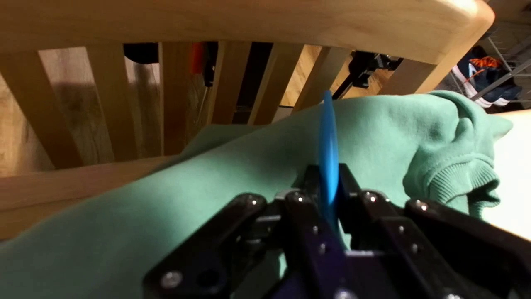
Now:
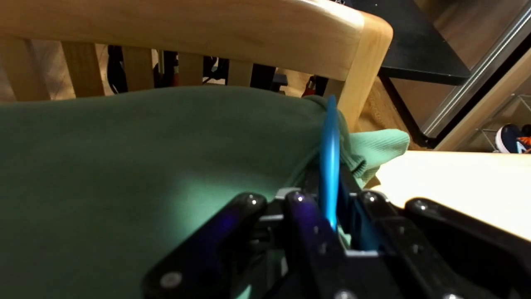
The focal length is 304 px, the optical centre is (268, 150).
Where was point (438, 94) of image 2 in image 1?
hidden
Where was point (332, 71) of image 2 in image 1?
[428, 56]
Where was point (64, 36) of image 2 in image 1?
[171, 37]
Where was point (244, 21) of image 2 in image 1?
[364, 11]
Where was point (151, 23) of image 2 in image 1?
[268, 17]
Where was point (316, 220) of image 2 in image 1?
on the gripper
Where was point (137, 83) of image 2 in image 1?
[230, 76]
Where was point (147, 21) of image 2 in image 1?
[264, 14]
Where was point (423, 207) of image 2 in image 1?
on the gripper
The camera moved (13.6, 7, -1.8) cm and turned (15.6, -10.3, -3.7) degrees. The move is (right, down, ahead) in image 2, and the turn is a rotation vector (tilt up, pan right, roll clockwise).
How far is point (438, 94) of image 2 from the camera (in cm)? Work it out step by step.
Same point in image 1: hidden, so can't triangulate
Depth by eye: about 144.4 cm
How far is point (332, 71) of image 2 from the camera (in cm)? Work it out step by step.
Same point in image 1: (428, 56)
Lens distortion: small
Corrected for the turn = (428, 56) rotated by (-15.6, 10.3, 3.7) degrees = (500, 149)
Disparity in x = 500 - 332 = 168 px
Pixels from centre = 500 - 268 = 232 px
Depth = (focal length * move right - pixels from centre * move ahead) / disparity = (304 * 13.6 - 232 * (-1.8)) / 168 = (4134.4 - (-417.6)) / 168 = 4552 / 168 = 27.1 cm
